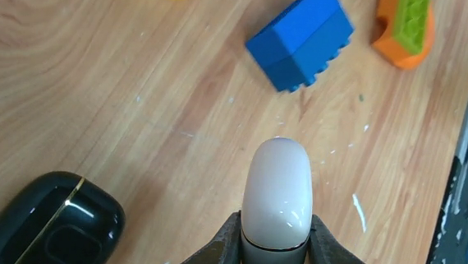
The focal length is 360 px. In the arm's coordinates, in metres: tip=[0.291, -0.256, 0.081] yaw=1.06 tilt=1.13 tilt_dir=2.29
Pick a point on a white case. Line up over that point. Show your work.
White case: pixel (277, 193)
Spot straight below the gripper: (205, 220)
Error right in the picture ≈ -0.022 m (measured in the arm's xy plane; from this camera angle, the point appears right of the landing spot)
Error up in the picture ≈ 0.008 m
Picture right, in the arm's axes = (cos(yaw), sin(yaw)) = (cos(1.06), sin(1.06)) = (0.489, 0.872)
Picture up, in the arm's axes = (-sin(yaw), cos(yaw)) = (-0.872, 0.489)
Move = error right × picture right + error up × picture up = -0.022 × (0.489, 0.872) + 0.008 × (-0.872, 0.489) = (-0.018, -0.015) m
New position = tip + move = (0.291, -0.256) + (-0.018, -0.015) = (0.273, -0.271) m
Distance to move = √((-0.018)² + (-0.015)²) = 0.023 m
Lined up already (within 0.02 m)? 0.023 ≥ 0.02, so no
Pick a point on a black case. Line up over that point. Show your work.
Black case: pixel (49, 227)
Spot straight below the gripper: (205, 220)
Error right in the picture ≈ -0.078 m
Error up in the picture ≈ -0.004 m
Picture right, in the arm's axes = (cos(yaw), sin(yaw)) = (cos(1.06), sin(1.06)) = (0.489, 0.872)
Picture up, in the arm's axes = (-sin(yaw), cos(yaw)) = (-0.872, 0.489)
Move = error right × picture right + error up × picture up = -0.078 × (0.489, 0.872) + (-0.004) × (-0.872, 0.489) = (-0.035, -0.070) m
New position = tip + move = (0.291, -0.256) + (-0.035, -0.070) = (0.256, -0.326) m
Distance to move = √((-0.035)² + (-0.070)²) = 0.078 m
Lined up already (within 0.02 m)? 0.078 ≥ 0.02, so no
